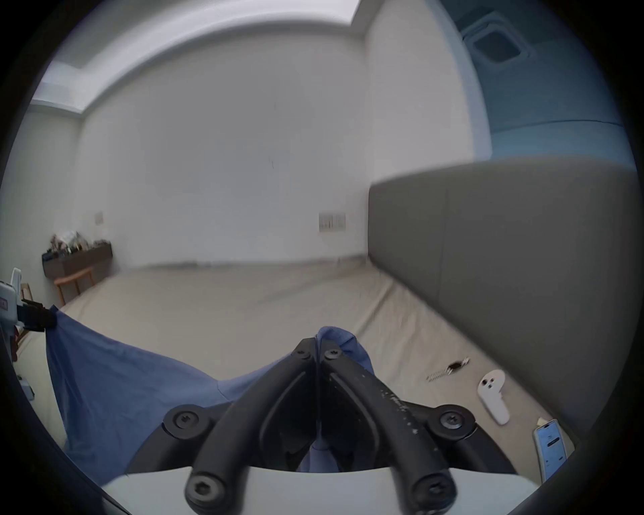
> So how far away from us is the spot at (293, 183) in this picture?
Maybe 1157 millimeters.
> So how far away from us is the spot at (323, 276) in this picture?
Maybe 995 millimeters.
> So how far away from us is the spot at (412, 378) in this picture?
Maybe 342 millimeters.
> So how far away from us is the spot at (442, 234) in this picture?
Maybe 533 millimeters.
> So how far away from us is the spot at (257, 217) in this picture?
Maybe 1181 millimeters.
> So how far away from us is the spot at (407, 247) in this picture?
Maybe 766 millimeters.
